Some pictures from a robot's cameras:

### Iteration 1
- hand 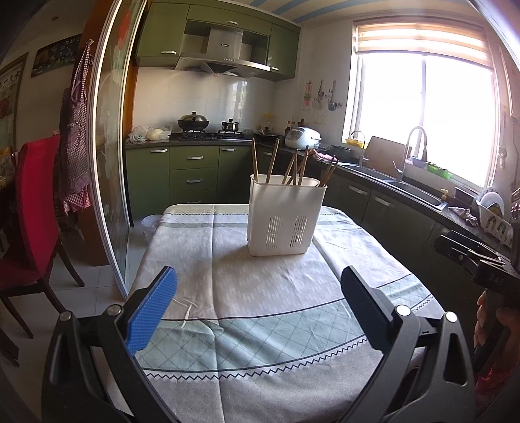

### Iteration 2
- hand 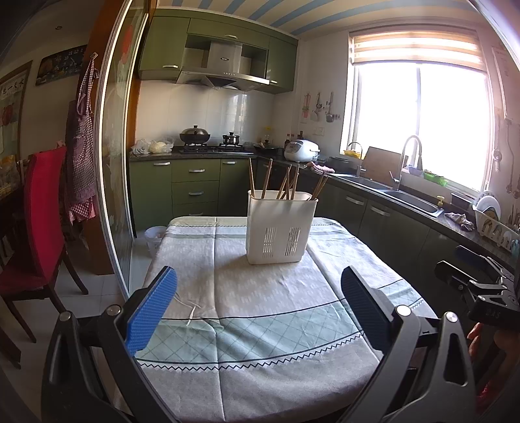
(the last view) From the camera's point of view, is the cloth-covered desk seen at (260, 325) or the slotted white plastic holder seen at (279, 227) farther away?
the slotted white plastic holder
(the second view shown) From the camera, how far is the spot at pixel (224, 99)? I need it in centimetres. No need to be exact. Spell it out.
two hundred eleven centimetres
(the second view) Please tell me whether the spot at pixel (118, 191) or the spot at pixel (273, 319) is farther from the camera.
the spot at pixel (118, 191)
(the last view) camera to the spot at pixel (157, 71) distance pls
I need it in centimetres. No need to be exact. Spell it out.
one hundred thirty-seven centimetres
